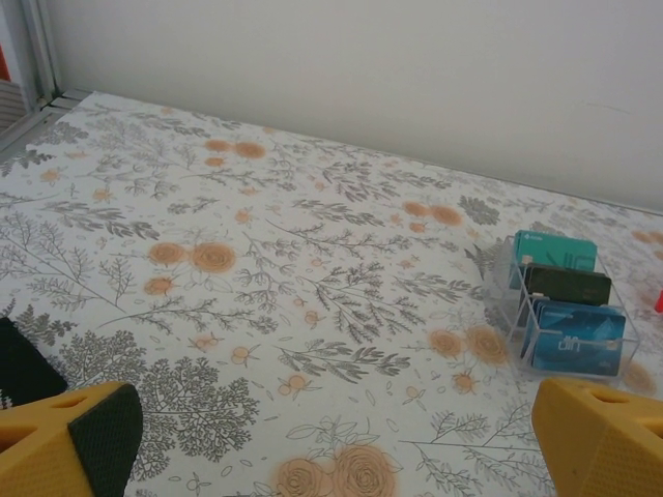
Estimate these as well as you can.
Relative to the camera, the floral cloth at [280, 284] sits at a depth of 0.368 meters.
The off-center distance of the floral cloth from the gripper centerline is 0.047 meters left.
